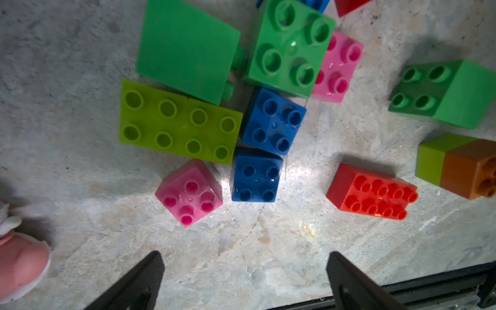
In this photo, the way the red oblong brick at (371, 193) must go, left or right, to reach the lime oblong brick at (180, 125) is left.
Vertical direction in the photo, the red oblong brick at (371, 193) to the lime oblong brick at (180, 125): up.
